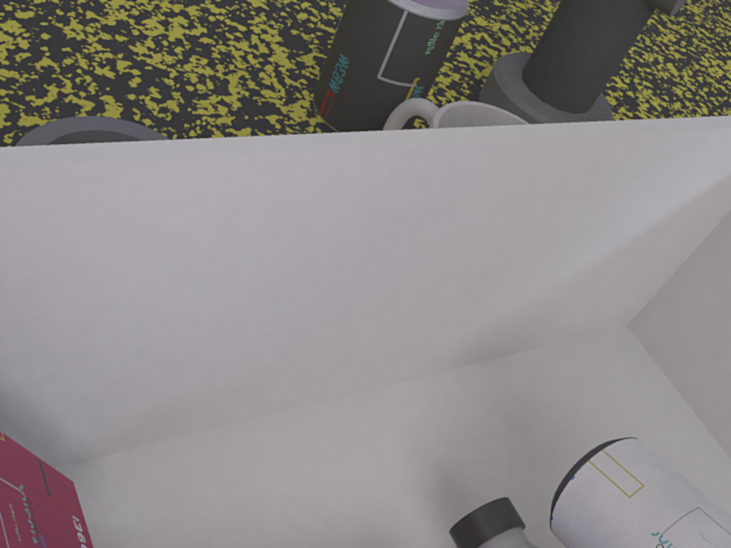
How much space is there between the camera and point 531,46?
764 millimetres

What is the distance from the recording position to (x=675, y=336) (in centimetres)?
49.7

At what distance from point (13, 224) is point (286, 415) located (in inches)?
7.67

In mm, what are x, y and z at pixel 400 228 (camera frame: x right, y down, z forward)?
(13, -18, 316)

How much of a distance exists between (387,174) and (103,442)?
164 millimetres

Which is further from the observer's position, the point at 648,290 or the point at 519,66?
the point at 519,66

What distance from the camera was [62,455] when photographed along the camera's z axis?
330mm

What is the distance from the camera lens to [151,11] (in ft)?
1.928

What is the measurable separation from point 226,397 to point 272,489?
46 mm

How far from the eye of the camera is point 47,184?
0.219 m

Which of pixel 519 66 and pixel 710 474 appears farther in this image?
pixel 519 66

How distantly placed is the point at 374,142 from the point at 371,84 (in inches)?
10.53

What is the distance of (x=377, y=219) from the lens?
30.4 cm

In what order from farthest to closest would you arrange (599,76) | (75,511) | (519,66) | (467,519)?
(519,66), (599,76), (467,519), (75,511)

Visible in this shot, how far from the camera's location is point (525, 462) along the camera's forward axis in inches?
16.62

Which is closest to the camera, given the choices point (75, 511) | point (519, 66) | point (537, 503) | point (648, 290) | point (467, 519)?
point (75, 511)

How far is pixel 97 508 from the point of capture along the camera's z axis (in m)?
0.330

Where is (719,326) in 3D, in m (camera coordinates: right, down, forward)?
(0.204, 0.031, 0.471)

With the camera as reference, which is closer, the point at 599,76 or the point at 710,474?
the point at 710,474

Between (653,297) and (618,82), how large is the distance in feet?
1.118

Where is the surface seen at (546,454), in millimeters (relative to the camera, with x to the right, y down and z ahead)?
(95, 95, 430)

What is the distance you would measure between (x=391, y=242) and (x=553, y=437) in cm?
18.1

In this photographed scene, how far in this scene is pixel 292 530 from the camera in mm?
353
